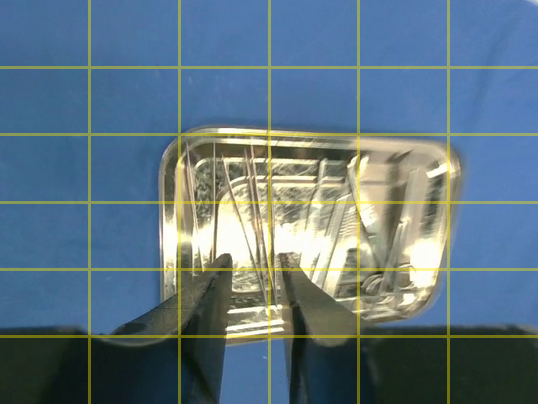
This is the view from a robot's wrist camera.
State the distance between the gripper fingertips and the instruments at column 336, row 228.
128 millimeters

